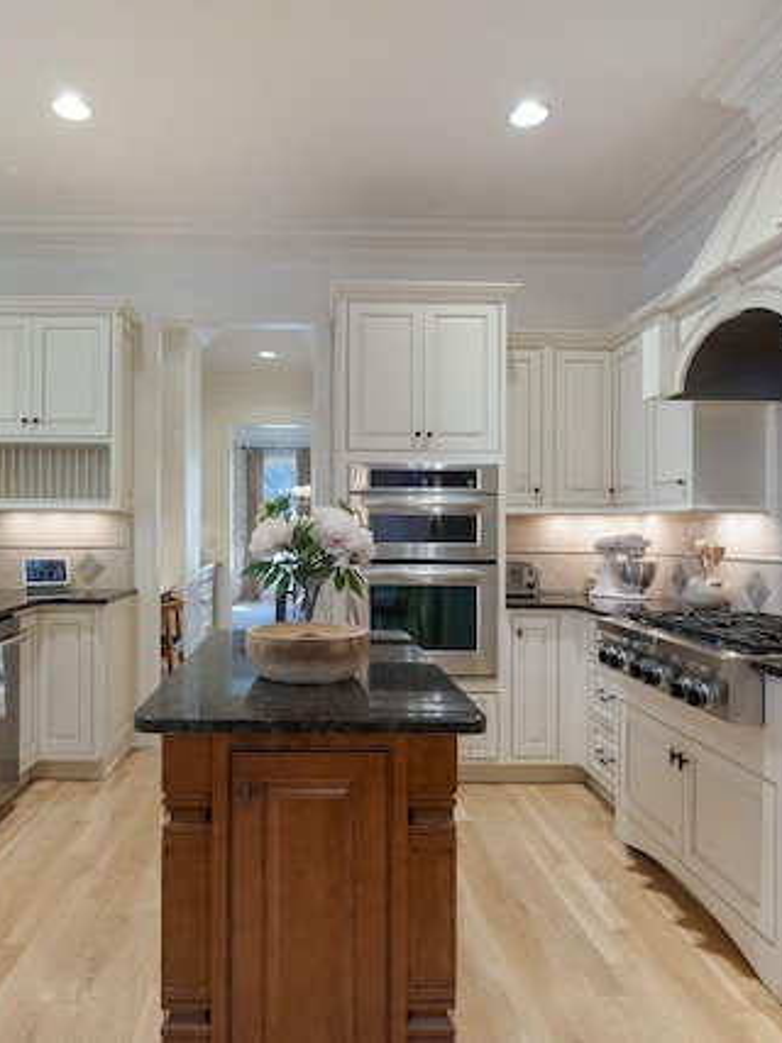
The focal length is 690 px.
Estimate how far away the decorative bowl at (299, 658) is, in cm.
164.2
